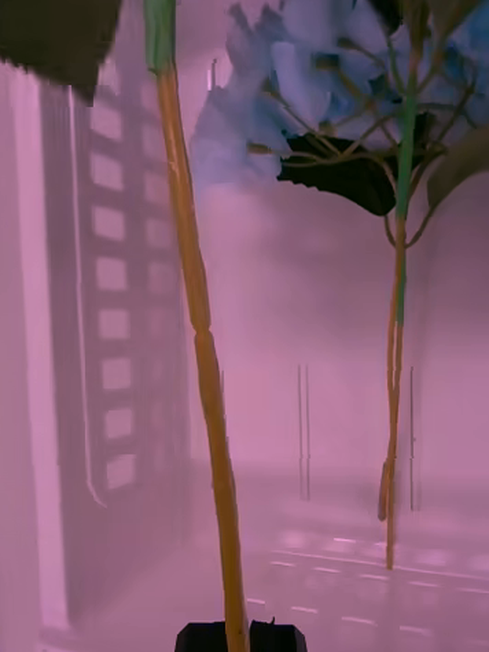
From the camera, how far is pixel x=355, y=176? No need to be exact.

roughly 241 mm

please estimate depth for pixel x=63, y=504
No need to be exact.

roughly 242 mm

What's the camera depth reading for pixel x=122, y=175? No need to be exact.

roughly 283 mm

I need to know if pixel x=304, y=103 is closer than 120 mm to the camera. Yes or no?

no

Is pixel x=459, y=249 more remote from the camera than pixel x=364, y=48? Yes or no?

yes

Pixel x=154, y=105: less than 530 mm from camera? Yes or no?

yes

